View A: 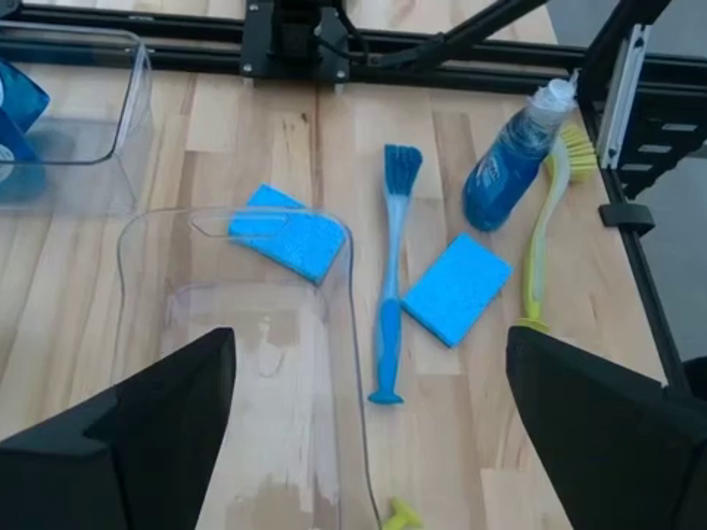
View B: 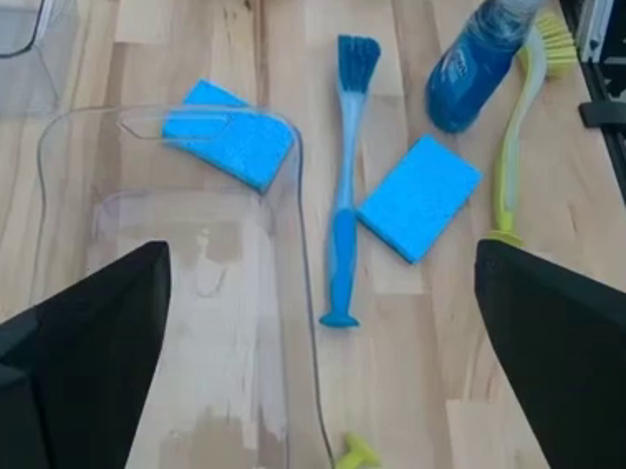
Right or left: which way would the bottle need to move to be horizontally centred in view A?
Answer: left
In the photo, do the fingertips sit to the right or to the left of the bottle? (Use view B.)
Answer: left
